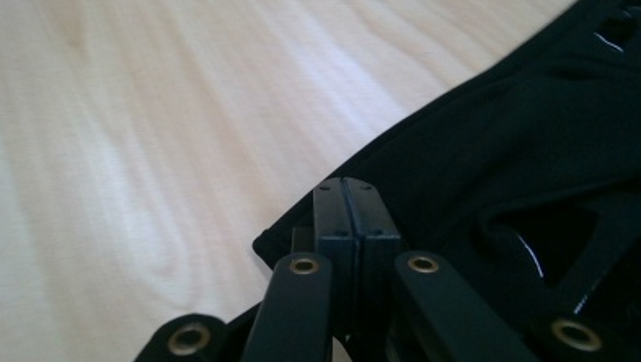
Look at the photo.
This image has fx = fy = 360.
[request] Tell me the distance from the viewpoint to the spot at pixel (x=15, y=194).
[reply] Around 12.0 centimetres
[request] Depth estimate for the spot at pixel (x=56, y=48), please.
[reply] Around 14.5 centimetres
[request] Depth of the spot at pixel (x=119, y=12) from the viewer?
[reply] Around 15.2 centimetres
